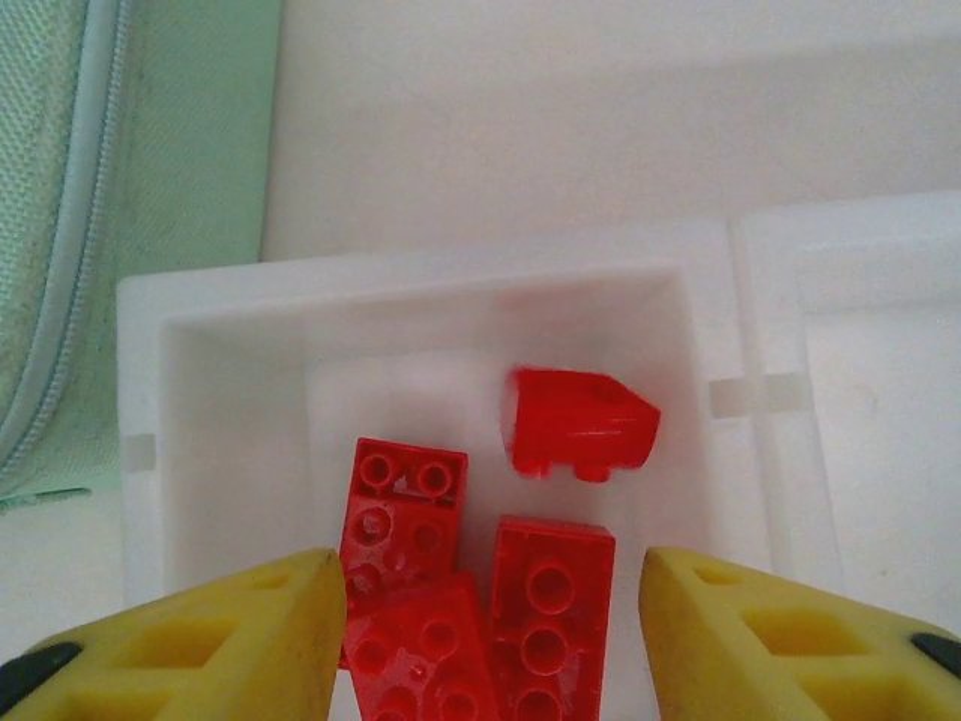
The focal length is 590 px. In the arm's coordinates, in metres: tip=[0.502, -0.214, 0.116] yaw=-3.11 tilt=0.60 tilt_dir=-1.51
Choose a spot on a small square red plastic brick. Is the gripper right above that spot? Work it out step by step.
Small square red plastic brick: at (418, 652)
Where the gripper would land: (495, 528)
Offset right in the image ≈ -0.018 m
Offset up in the image ≈ -0.026 m
Image right, in the arm's axes = (cos(yaw), sin(yaw)) = (cos(-3.11), sin(-3.11)) = (-1.000, -0.032)
Image up, in the arm's axes = (-sin(yaw), cos(yaw)) = (0.032, -1.000)
Move = offset right × image right + offset up × image up = -0.018 × (-1.000, -0.032) + (-0.026) × (0.032, -1.000) = (0.017, 0.027) m
Target = tip + move = (0.502, -0.214) + (0.017, 0.027) = (0.519, -0.187) m
Distance to move = √(0.017² + 0.027²) = 0.032 m
Lined up (within 0.02 m)? 0.032 ≥ 0.02, so no
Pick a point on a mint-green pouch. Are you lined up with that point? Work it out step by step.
Mint-green pouch: at (138, 101)
Where the gripper would land: (495, 528)
Offset right in the image ≈ -0.074 m
Offset up in the image ≈ 0.094 m
Image right, in the arm's axes = (cos(yaw), sin(yaw)) = (cos(-3.11), sin(-3.11)) = (-1.000, -0.032)
Image up, in the arm's axes = (-sin(yaw), cos(yaw)) = (0.032, -1.000)
Move = offset right × image right + offset up × image up = -0.074 × (-1.000, -0.032) + 0.094 × (0.032, -1.000) = (0.077, -0.092) m
Target = tip + move = (0.502, -0.214) + (0.077, -0.092) = (0.579, -0.306) m
Distance to move = √(0.077² + (-0.092)²) = 0.120 m
Lined up (within 0.02 m)? 0.120 ≥ 0.02, so no
